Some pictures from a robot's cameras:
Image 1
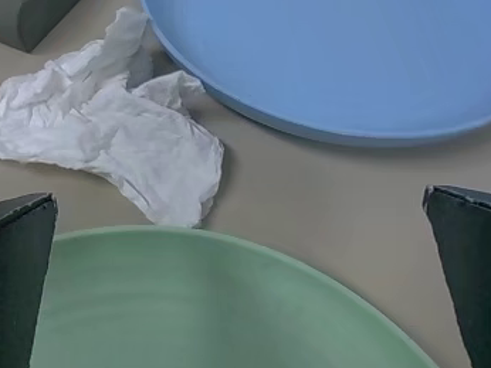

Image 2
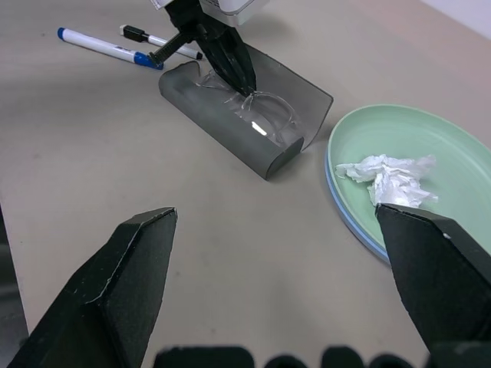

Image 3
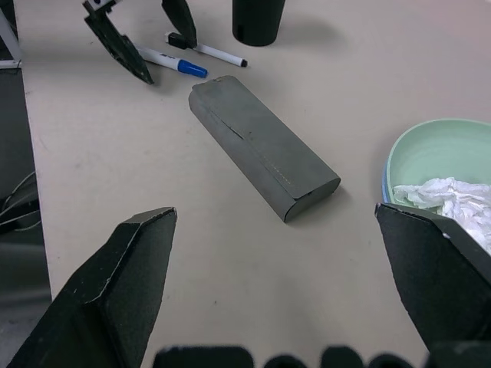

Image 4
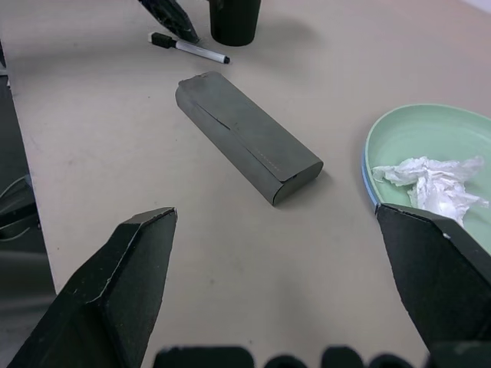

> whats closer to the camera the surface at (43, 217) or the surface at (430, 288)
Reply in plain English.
The surface at (430, 288), by the look of it.
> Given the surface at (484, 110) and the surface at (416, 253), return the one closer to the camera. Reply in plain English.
The surface at (416, 253), I think.
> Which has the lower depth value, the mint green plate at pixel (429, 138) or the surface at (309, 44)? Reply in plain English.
The mint green plate at pixel (429, 138) is nearer.
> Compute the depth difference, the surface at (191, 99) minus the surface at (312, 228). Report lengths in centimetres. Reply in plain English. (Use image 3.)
The gap is 5.4 centimeters.
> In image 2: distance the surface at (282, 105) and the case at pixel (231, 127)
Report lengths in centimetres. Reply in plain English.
My estimate is 8.2 centimeters.
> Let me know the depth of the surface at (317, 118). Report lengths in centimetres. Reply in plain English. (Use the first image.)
Maybe 22.3 centimeters.
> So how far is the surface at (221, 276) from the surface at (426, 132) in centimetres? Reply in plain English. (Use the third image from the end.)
roughly 27.0 centimeters
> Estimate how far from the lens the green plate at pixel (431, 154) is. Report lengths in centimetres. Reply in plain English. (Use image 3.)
It's 27.4 centimeters away.
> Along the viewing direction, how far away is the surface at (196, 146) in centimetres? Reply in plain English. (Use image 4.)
Around 28.0 centimeters.
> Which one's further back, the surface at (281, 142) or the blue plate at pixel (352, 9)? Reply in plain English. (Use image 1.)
I'd go with the blue plate at pixel (352, 9).
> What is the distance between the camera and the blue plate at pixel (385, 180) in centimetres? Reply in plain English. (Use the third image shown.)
The blue plate at pixel (385, 180) sits about 23.8 centimeters away.
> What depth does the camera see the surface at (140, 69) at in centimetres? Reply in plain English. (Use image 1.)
Maybe 22.5 centimeters.
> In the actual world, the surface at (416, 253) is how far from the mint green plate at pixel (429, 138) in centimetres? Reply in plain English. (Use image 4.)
Roughly 26.9 centimeters in a straight line.
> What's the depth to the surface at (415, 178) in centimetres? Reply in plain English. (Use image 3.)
Estimated at 25.9 centimeters.
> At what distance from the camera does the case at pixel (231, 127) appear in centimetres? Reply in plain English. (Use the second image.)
That's 26.4 centimeters.
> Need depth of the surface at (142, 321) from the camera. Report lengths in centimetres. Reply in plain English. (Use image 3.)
The camera is 7.4 centimeters from the surface at (142, 321).
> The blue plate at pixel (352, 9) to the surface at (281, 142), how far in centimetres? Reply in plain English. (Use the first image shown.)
About 9.3 centimeters, straight-line.
